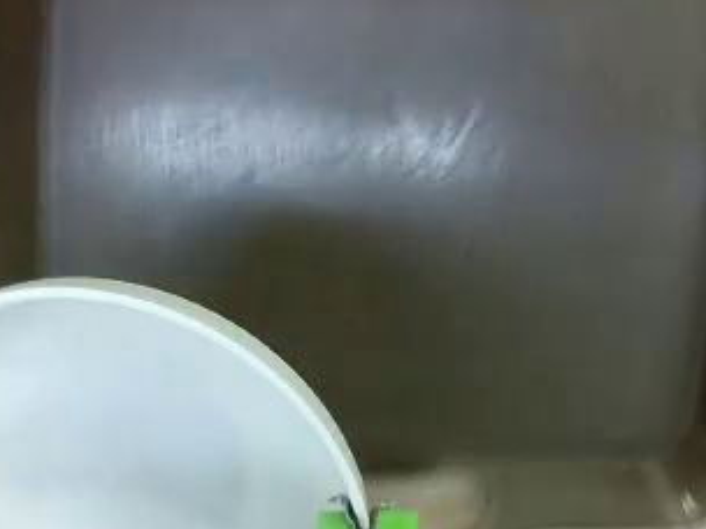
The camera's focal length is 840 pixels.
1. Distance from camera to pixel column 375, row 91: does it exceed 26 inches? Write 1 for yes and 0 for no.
0
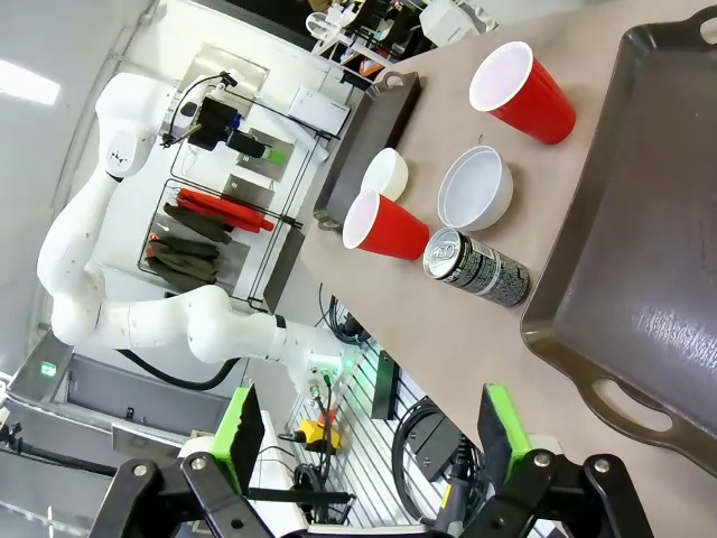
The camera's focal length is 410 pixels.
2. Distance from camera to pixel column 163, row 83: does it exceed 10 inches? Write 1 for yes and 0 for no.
1
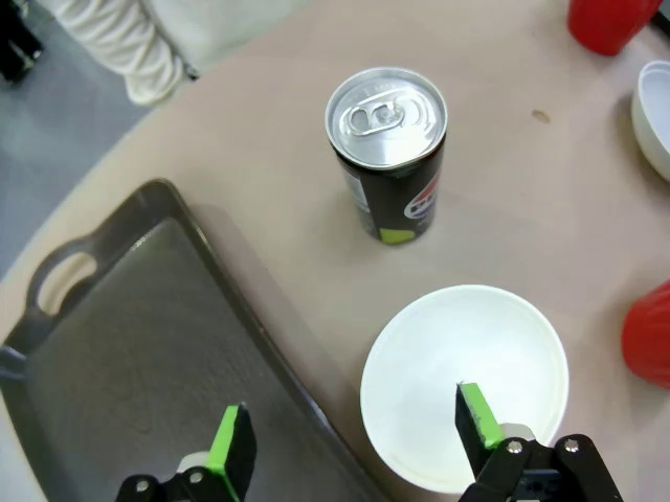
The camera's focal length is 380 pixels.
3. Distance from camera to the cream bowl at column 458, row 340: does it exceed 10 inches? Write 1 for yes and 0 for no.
0
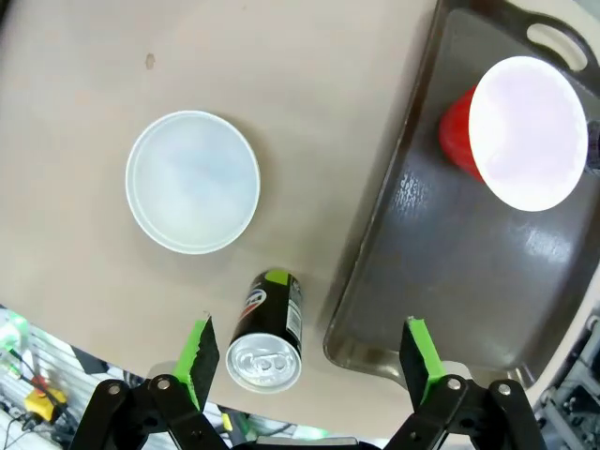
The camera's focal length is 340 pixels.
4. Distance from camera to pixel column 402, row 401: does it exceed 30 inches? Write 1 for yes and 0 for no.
0
